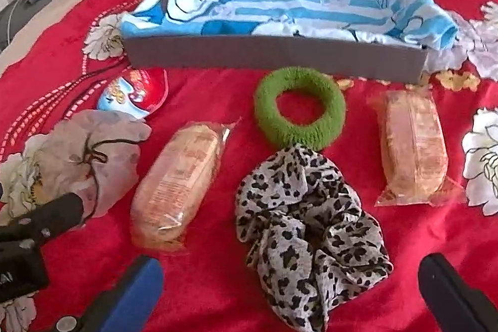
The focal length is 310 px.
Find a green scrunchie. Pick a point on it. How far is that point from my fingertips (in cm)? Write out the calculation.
Where the fingertips would meet: pixel (296, 252), depth ≈ 12.9 cm
Green scrunchie: pixel (319, 134), depth ≈ 19.8 cm
Ahead = object depth − fingertip depth = 19.8 − 12.9 = 6.9 cm
Right of the fingertips ≈ 1.6 cm
Down from the fingertips ≈ -5.7 cm
Distance = √(ahead² + right² + down²) = √(6.9² + 1.6² + (-5.7)²) = 9.1 cm
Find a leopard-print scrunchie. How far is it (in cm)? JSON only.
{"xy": [305, 261], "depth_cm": 13.6}
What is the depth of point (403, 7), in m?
0.260
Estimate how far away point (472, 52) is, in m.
0.272
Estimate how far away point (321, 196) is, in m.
0.176
